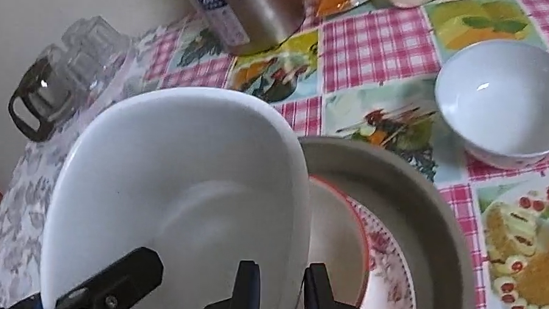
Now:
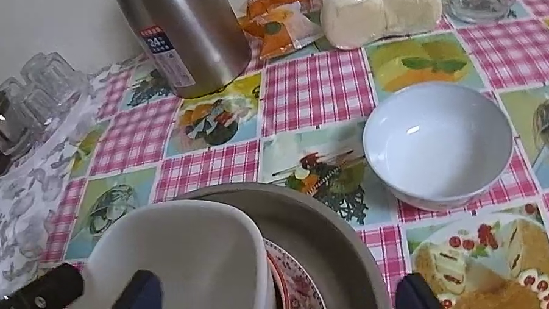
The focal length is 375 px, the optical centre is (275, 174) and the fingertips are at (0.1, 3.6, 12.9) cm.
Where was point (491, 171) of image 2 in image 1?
out of view
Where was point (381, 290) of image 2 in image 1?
[464, 247]
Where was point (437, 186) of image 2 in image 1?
[511, 143]
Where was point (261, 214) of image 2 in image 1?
[332, 169]
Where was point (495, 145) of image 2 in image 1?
out of view
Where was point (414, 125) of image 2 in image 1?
[484, 82]
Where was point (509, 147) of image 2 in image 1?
out of view
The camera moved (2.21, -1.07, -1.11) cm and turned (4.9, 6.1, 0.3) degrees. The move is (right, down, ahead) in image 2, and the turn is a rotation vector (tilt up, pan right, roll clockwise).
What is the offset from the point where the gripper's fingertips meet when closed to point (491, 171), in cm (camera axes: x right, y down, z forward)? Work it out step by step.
Match in image 1: out of view, so can't triangulate
Estimated depth ~ 24.0 cm
Right of the camera ~ 15.7 cm
Down from the camera ~ -0.2 cm
From the fingertips = (right, down, depth) - fingertips = (15.7, -0.2, 24.0) - (0.1, 3.6, 12.9) = (15.6, -3.8, 11.1) cm
Is that point where the fingertips would close? no
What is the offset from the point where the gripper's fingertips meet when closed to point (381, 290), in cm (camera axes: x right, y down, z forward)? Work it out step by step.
Match in image 1: (464, 247)
Lens distortion: too large to triangulate
Estimated depth ~ 19.8 cm
Right of the camera ~ 6.0 cm
Down from the camera ~ 6.5 cm
From the fingertips = (right, down, depth) - fingertips = (6.0, 6.5, 19.8) - (0.1, 3.6, 12.9) = (5.9, 2.9, 6.9) cm
Is that point where the fingertips would close? no
